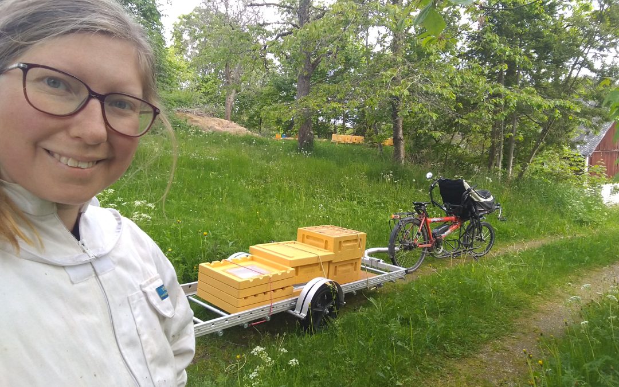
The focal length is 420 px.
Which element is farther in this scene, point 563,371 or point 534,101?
point 534,101

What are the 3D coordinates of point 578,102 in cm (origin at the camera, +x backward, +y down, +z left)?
(-1252, -274, -808)

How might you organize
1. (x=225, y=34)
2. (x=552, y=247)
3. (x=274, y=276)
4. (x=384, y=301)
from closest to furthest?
(x=274, y=276) < (x=384, y=301) < (x=552, y=247) < (x=225, y=34)

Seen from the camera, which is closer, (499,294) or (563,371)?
(563,371)

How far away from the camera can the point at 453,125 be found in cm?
1299

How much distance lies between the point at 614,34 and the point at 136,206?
42.4ft

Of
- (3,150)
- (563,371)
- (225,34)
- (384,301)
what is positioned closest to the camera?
(3,150)

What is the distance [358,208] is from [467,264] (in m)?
2.76

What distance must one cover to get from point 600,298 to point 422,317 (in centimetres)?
233

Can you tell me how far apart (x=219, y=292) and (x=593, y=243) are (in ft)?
24.8

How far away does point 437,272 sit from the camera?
246 inches

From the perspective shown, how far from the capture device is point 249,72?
45.3 ft

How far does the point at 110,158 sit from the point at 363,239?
4083 mm

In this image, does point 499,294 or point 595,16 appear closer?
point 499,294

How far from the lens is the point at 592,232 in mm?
9703

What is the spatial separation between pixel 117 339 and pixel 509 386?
336 cm

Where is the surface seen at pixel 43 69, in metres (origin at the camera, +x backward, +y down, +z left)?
(-0.87, -0.26, 0.56)

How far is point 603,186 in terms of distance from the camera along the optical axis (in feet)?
54.2

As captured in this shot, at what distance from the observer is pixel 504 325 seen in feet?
14.6

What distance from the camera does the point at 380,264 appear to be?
558cm

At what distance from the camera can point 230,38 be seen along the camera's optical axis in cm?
1273

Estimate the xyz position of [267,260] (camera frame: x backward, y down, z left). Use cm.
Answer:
(-430, 69, 43)

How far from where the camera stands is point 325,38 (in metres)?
10.6
